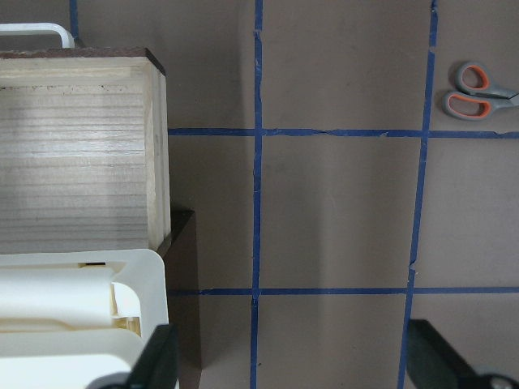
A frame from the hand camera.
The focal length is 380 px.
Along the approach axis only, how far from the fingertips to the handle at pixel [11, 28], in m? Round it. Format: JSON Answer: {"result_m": 0.23}
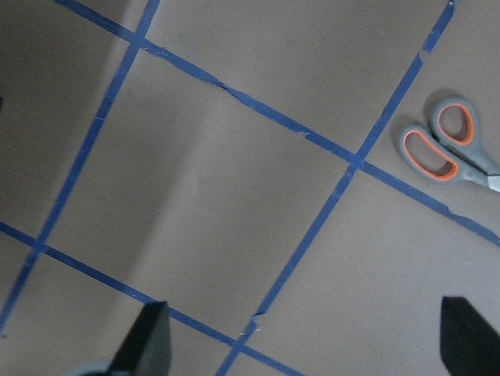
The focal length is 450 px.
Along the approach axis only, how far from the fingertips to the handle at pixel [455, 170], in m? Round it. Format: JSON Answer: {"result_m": 0.24}
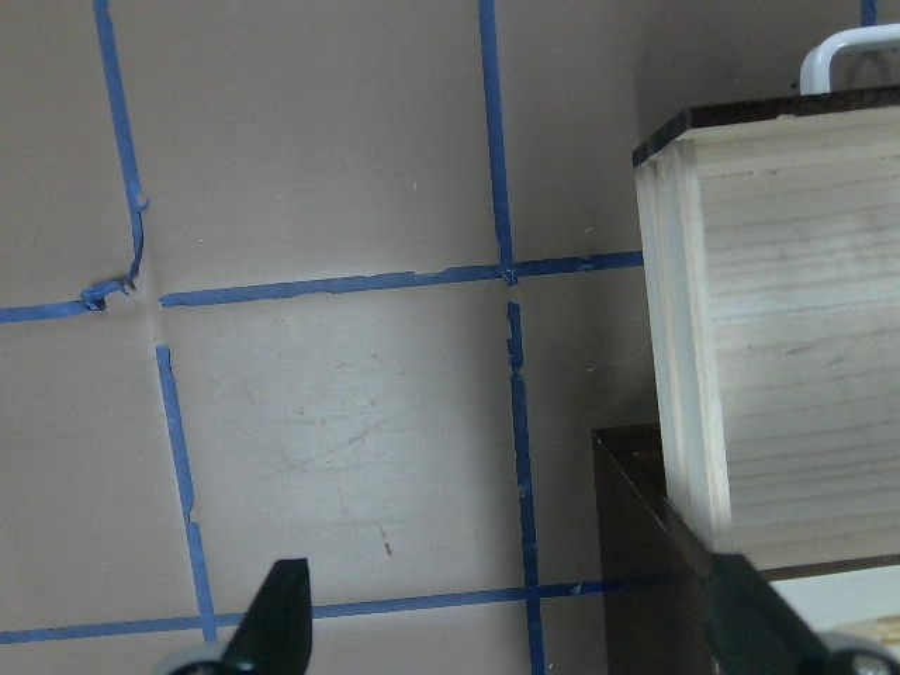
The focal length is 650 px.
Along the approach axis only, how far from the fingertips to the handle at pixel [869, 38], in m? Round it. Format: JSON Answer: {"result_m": 0.15}
